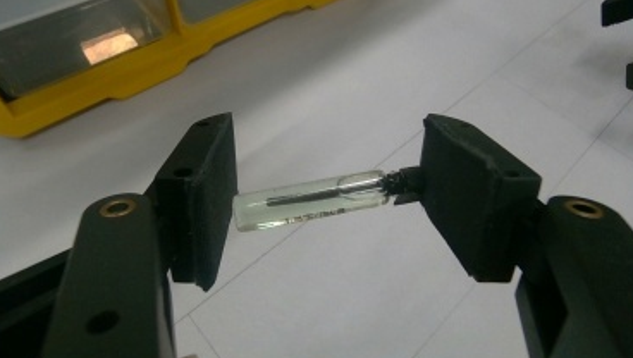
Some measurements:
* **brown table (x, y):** No brown table in view.
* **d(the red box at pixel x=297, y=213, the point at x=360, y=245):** Can't see any red box.
